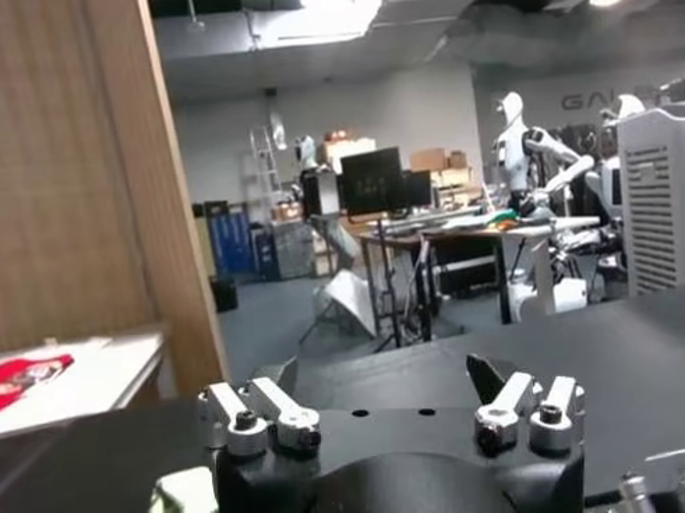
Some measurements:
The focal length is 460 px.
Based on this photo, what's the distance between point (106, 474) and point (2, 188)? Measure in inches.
The distance from point (106, 474) to point (2, 188) is 43.4 inches.
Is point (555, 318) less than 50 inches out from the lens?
yep
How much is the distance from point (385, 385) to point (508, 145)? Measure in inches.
The real-world distance between point (385, 385) and point (508, 145) is approximately 102.3 inches.
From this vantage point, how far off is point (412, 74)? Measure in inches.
The image puts point (412, 74) at a depth of 272.9 inches.
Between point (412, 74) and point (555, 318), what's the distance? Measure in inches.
The direct distance between point (412, 74) and point (555, 318) works out to 271.8 inches.
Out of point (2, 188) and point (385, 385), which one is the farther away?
Between point (2, 188) and point (385, 385), the one lying at greater depth is point (2, 188).
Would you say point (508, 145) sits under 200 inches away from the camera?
yep
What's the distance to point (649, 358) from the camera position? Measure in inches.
The estimated depth of point (649, 358) from the camera is 20.1 inches.
